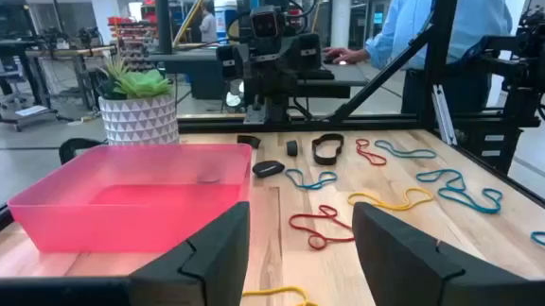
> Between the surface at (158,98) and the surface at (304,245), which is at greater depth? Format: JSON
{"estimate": "surface at (158,98)"}
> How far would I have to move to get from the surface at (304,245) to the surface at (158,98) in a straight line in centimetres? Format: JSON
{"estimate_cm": 37}
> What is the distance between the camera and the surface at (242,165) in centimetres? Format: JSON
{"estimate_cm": 50}
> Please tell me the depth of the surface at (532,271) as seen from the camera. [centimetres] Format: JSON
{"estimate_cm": 31}
